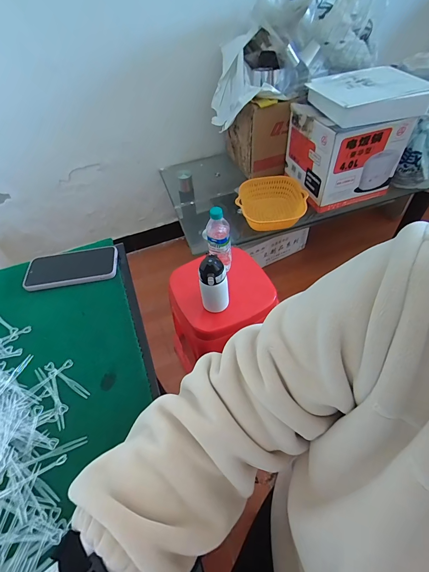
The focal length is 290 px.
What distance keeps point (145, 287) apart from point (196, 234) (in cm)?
43.3

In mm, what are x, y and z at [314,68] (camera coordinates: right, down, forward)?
(358, -777, 1032)

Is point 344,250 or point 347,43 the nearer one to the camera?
point 347,43

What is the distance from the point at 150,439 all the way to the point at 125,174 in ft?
4.27

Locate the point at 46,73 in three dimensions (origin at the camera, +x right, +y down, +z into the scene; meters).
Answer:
(-0.612, -0.776, 1.056)

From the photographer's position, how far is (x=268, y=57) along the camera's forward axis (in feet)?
3.17

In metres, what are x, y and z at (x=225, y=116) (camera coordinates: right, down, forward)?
(0.043, -0.682, 1.167)

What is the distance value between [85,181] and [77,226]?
0.24 metres

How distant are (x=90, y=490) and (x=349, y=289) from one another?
281 millimetres

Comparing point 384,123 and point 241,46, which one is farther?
point 241,46

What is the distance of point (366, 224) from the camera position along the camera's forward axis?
1427 mm

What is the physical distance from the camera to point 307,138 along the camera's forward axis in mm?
991

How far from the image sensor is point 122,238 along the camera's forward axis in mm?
1554

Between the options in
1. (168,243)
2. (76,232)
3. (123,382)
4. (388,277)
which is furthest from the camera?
(168,243)

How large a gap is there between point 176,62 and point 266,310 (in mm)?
974

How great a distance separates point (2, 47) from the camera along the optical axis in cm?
98.4

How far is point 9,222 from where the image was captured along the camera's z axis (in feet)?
4.18

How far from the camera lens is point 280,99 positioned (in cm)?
100.2

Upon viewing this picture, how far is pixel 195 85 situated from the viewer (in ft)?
3.67

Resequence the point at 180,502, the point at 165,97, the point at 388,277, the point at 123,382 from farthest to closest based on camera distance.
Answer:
the point at 165,97 → the point at 123,382 → the point at 180,502 → the point at 388,277

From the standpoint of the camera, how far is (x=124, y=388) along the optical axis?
1.268ft

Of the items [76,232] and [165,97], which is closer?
[165,97]

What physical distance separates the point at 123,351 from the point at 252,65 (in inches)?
44.34
